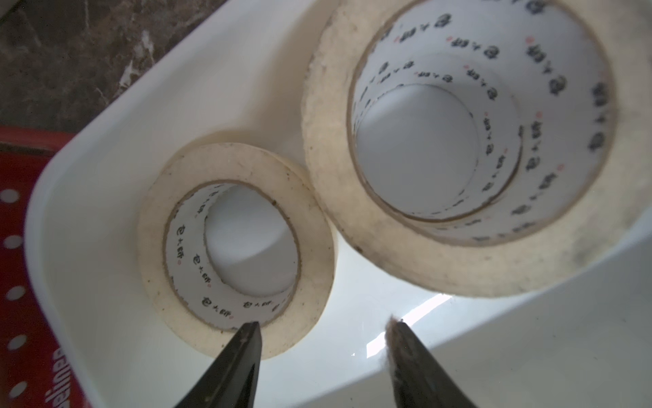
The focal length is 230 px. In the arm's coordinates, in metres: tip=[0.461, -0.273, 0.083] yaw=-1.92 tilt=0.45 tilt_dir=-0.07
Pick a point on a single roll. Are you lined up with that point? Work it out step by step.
Single roll: at (316, 254)
Going straight down, the gripper lands at: (330, 302)
Gap right in the picture ≈ -0.008 m
Gap up in the picture ≈ 0.025 m
Picture right, in the arm's axes = (cos(yaw), sin(yaw)) = (cos(-1.92), sin(-1.92)) = (-0.342, -0.940)
Picture up, in the arm's axes = (-sin(yaw), cos(yaw)) = (0.940, -0.342)
Move = gap right × picture right + gap up × picture up = -0.008 × (-0.342, -0.940) + 0.025 × (0.940, -0.342) = (0.026, -0.001) m
Target = tip + move = (0.461, -0.273) + (0.026, -0.001) = (0.487, -0.274) m
Distance to move = √(0.026² + (-0.001)²) = 0.026 m
Lined up (within 0.02 m)? 0.026 ≥ 0.02, so no
